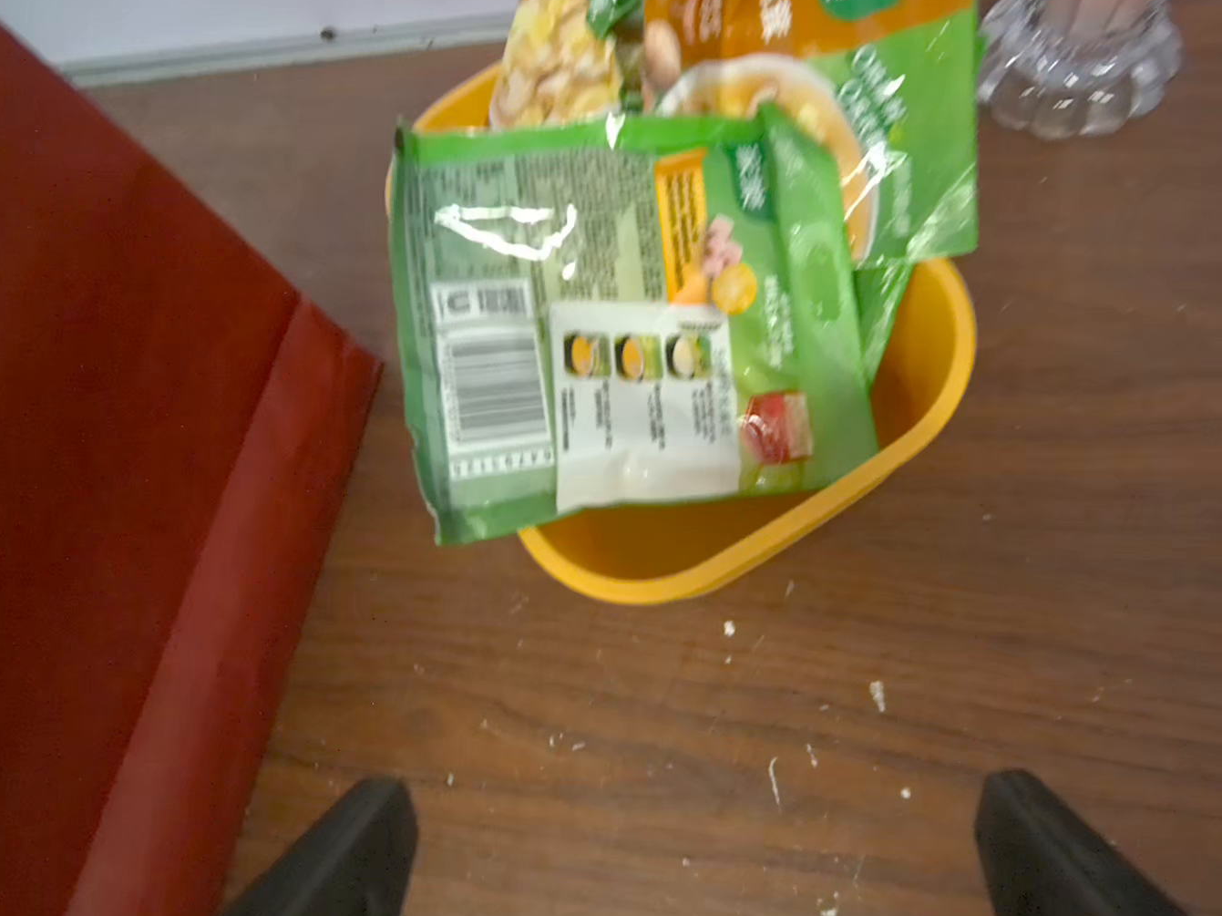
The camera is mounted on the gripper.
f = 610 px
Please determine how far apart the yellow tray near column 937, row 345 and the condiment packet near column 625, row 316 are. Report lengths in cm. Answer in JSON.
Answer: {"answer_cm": 10.9}
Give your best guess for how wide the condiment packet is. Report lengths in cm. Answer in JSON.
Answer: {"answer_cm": 15.5}
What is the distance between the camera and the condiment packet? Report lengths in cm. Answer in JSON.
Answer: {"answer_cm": 20.7}
